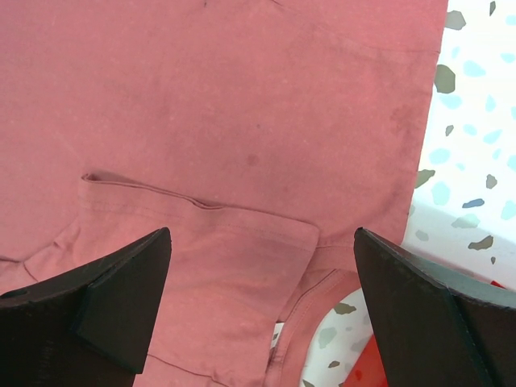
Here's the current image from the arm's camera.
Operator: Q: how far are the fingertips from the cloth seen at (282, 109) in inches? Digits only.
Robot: 4.5
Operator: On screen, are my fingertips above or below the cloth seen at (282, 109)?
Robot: below
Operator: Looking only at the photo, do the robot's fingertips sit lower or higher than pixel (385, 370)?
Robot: higher
